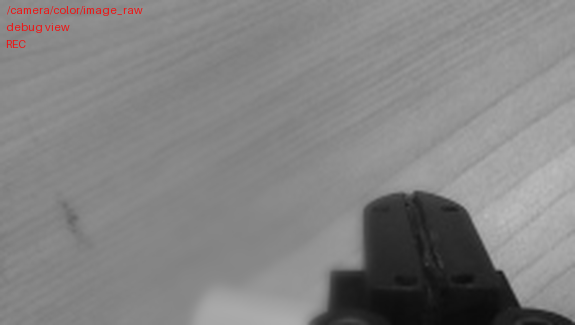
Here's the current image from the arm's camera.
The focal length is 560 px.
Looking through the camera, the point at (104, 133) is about 0.163 m away.
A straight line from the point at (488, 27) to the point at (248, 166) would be 0.079 m long.
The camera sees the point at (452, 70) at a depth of 0.154 m.
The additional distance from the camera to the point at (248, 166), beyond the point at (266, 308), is 0.048 m.
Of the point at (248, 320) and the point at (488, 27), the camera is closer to the point at (248, 320).
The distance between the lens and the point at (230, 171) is 0.151 m.
